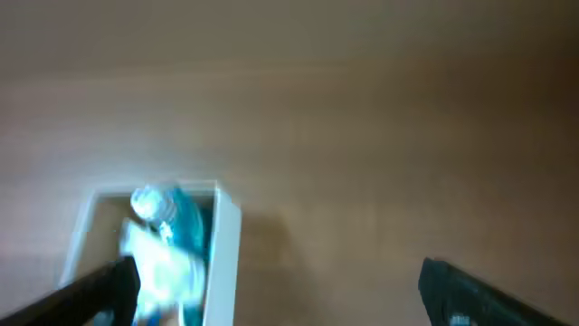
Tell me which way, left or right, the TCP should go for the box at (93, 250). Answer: Left
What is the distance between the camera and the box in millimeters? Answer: 393 millimetres
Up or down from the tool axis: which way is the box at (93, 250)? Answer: Down
